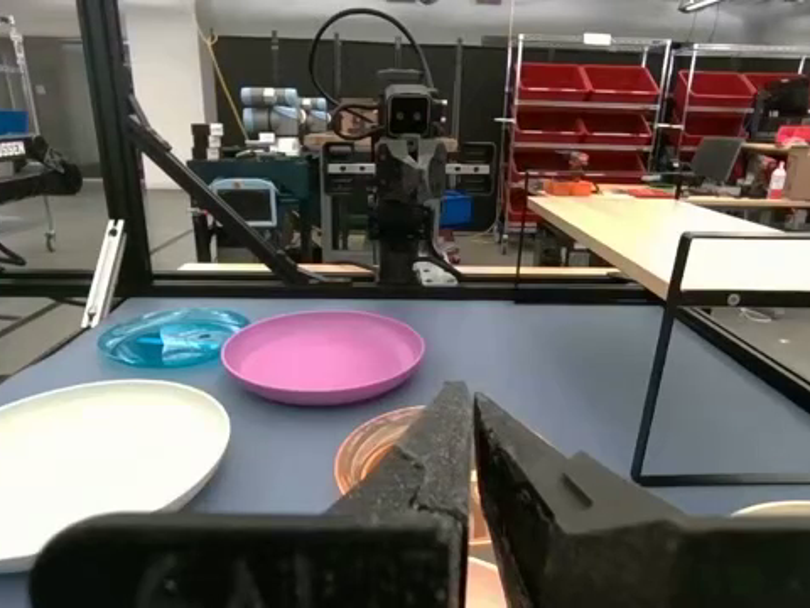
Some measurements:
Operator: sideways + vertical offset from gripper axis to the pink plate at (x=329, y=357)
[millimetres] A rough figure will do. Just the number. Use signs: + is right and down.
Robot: -90, +181
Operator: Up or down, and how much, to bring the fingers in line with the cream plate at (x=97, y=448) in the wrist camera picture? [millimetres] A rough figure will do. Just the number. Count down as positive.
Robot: +173
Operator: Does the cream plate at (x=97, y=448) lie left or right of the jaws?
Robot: left
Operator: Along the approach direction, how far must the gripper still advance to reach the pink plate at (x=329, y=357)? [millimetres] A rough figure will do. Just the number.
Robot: 401
